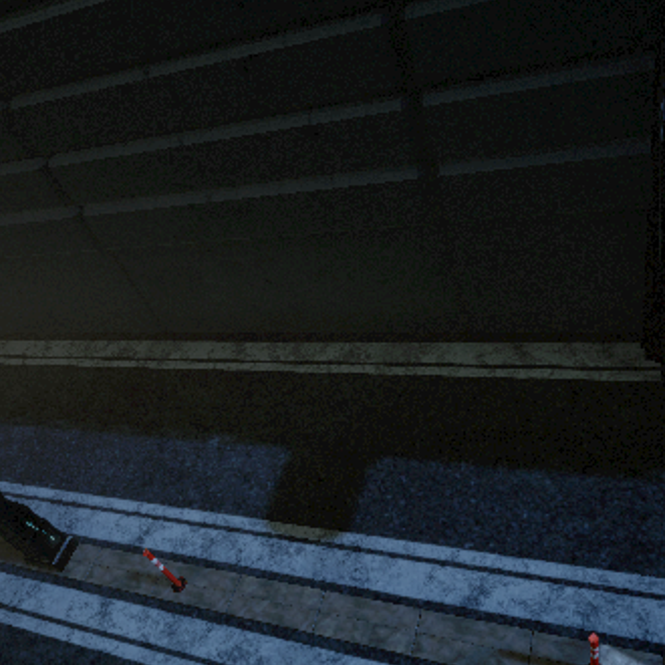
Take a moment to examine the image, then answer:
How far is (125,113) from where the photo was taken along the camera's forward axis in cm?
898

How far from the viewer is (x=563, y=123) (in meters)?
7.34

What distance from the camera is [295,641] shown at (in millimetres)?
7581

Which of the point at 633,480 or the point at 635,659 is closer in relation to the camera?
the point at 635,659

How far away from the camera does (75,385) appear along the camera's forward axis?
12643 millimetres

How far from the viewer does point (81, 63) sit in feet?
28.2

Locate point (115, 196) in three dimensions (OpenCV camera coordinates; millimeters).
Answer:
(-3405, -2095, 10183)

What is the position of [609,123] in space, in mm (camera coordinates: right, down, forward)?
(2941, -2195, 7192)

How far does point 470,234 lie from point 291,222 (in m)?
2.55

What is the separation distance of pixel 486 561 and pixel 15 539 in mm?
6544

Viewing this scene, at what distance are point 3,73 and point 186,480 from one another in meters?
6.38

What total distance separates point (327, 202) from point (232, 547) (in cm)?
497

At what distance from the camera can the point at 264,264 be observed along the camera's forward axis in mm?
10611

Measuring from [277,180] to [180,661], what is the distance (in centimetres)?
649

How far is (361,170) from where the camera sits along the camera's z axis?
8.60 metres

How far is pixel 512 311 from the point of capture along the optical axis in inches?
384

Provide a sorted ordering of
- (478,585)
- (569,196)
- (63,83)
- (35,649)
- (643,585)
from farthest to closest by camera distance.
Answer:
(63,83) > (35,649) > (569,196) > (478,585) > (643,585)

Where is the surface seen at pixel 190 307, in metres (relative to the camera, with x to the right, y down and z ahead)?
(-2.67, -0.44, 12.01)

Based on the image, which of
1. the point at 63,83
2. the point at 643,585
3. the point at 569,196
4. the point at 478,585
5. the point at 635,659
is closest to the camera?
the point at 635,659

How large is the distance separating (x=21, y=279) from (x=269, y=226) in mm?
6323

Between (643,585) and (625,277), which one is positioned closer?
(643,585)

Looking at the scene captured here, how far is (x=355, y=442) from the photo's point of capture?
950cm

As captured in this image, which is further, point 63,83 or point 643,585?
point 63,83
